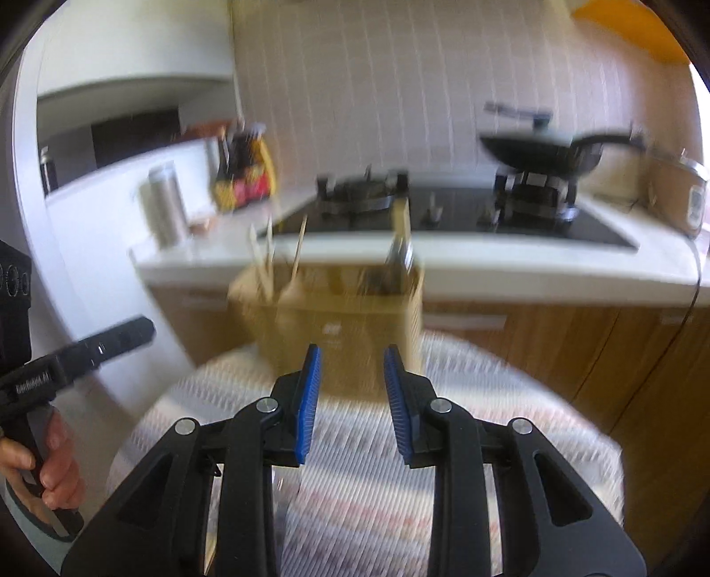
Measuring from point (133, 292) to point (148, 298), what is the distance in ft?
0.169

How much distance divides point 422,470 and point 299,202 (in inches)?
27.01

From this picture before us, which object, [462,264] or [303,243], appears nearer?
[462,264]

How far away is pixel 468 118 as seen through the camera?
666mm

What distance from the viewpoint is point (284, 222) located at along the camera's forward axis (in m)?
0.544

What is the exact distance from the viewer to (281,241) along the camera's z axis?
0.450 meters

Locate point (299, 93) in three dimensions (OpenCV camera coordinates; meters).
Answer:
(-0.187, -0.667, 0.743)

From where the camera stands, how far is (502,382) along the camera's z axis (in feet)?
0.885

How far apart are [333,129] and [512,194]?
0.602 metres

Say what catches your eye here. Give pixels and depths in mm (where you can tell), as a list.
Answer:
- kitchen counter [444, 253]: 338 mm
- black pan [542, 153]: 368 mm
- steel flask [167, 209]: 504 mm
- holder [333, 329]: 230 mm
- gas hob [444, 213]

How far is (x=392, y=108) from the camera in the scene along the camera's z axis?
71.4cm

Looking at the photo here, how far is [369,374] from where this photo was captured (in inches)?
10.14

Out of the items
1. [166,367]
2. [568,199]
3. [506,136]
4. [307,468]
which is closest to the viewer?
[307,468]

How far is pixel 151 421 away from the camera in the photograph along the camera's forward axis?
278mm

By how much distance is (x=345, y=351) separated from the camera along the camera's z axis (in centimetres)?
24.5

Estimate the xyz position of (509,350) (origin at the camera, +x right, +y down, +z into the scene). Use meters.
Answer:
(0.248, 0.098, 0.377)

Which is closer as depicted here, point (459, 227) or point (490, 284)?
point (490, 284)

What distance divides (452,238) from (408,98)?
60.2 cm
